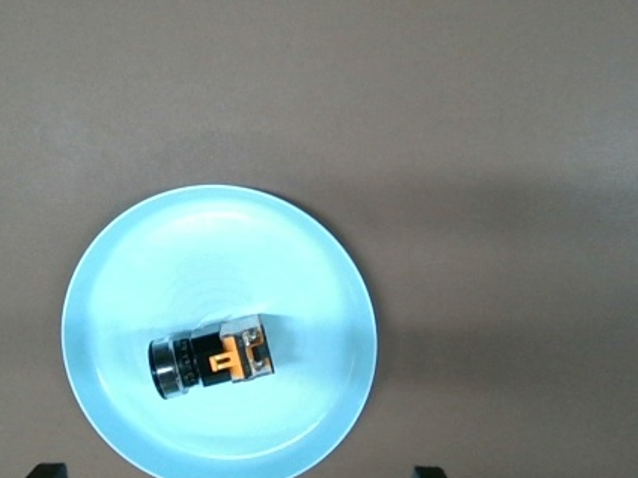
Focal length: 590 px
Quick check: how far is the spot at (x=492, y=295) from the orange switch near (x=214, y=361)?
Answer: Just about 6.5 inches.
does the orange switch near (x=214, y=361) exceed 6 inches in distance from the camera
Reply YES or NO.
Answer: YES
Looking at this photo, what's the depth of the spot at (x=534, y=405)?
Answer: The spot at (x=534, y=405) sits about 13.9 inches away.
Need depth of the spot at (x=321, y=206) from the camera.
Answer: Looks like 13.4 inches.
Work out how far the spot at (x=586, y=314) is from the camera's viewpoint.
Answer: That's 13.6 inches.
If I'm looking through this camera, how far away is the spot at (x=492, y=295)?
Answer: It's roughly 13.6 inches from the lens.
